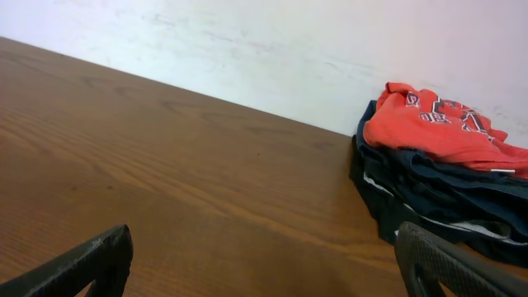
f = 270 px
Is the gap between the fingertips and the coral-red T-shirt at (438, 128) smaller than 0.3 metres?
No

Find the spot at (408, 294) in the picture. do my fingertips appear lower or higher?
Higher

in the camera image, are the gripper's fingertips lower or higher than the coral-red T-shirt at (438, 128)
Lower

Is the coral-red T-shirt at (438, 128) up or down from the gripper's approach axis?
Down

